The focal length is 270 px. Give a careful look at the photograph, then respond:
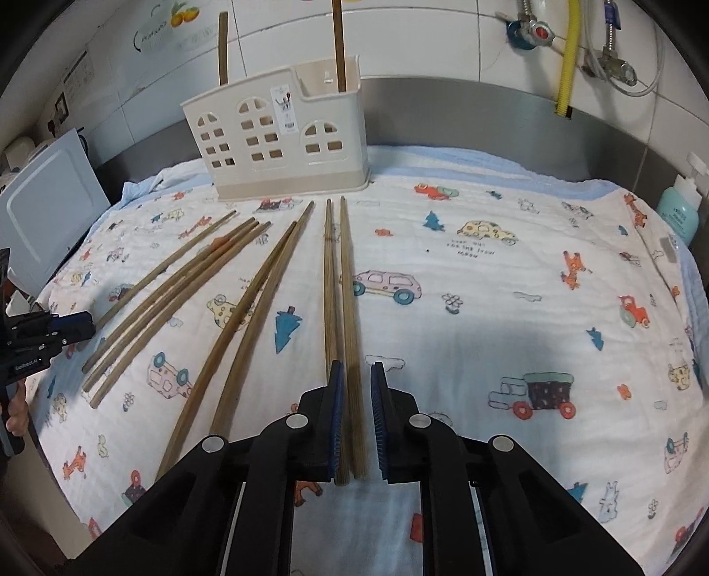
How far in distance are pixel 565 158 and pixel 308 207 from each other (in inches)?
14.49

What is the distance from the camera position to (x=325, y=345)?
15.7cm

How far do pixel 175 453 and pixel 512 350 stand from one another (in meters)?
0.211

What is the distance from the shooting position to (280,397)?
14.0 cm

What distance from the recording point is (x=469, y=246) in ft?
0.653

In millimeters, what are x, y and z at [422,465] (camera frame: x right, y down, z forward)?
(19, 46, 64)

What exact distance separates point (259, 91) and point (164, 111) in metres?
0.347

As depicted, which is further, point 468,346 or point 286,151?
point 286,151

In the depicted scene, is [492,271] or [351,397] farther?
[492,271]

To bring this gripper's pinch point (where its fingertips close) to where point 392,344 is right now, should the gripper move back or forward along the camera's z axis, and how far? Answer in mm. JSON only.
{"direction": "forward", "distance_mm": 25}

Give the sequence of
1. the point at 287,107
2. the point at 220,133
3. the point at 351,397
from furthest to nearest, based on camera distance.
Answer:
the point at 220,133 > the point at 287,107 > the point at 351,397

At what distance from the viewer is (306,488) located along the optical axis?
0.108m

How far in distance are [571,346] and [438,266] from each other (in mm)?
111

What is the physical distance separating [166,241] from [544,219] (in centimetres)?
41.6

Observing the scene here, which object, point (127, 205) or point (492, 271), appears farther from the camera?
point (127, 205)

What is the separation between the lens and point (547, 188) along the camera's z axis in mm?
258

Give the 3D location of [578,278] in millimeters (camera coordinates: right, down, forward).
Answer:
(183, -19, 166)

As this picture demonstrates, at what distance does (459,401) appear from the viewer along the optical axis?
0.127 m

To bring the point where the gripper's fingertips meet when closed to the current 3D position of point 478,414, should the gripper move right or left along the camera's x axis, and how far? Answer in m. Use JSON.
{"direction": "right", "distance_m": 0.063}

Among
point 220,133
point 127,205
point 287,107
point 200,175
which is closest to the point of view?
point 287,107

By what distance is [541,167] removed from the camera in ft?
0.948

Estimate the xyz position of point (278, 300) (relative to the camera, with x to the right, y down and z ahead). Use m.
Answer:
(-0.052, -0.001, 0.184)

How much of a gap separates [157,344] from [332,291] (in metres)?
0.146

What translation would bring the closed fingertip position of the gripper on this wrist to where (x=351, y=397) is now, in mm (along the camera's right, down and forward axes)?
(-2, 13, 6)

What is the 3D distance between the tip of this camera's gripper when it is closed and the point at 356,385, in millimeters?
13

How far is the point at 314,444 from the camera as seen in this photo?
0.233ft

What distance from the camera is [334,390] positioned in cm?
9.7
